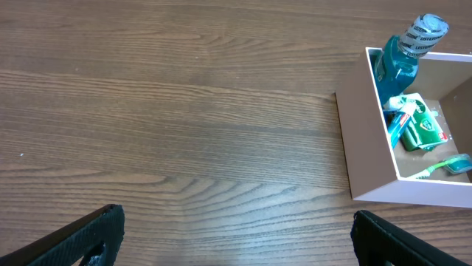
how much do i slide the jaws over and up or down so they're lined up on the bottle at pixel column 395, row 66
Report lengths in mm. A rough figure will do. right by 181, up by 22
I'd like the distance from the camera to the bottle at pixel column 395, row 66. Report lengths in mm. A rough figure will do. Leave out the unit. 271
